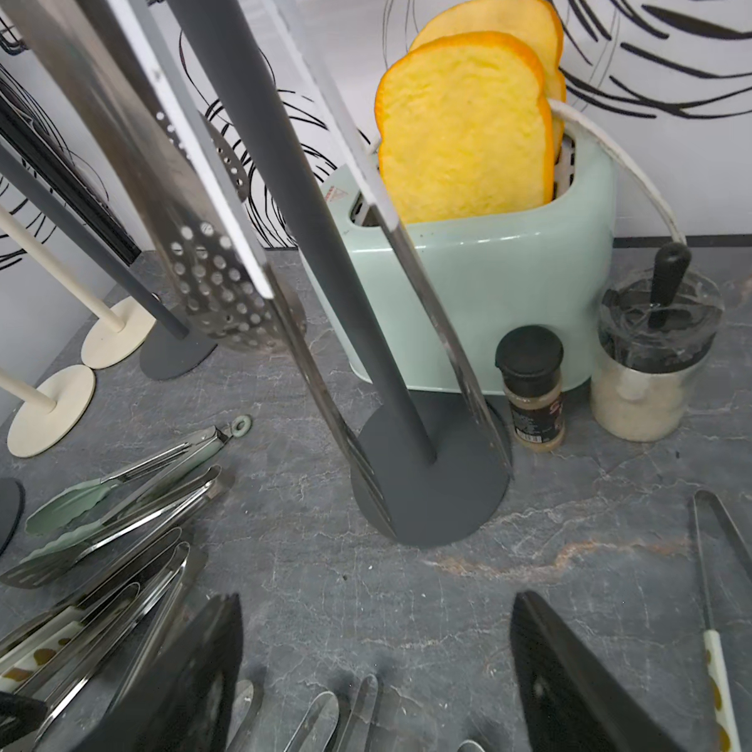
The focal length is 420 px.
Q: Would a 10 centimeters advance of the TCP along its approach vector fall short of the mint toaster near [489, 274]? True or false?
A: true
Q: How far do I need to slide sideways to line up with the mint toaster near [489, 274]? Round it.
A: 7 centimeters right
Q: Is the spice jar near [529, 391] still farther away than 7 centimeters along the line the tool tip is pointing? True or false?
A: true
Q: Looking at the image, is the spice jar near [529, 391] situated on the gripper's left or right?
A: right
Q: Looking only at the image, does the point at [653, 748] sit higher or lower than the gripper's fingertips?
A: lower
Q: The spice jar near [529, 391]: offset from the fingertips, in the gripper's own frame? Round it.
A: 10 centimeters right; 4 centimeters down; 18 centimeters forward
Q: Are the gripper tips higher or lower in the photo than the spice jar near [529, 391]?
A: lower
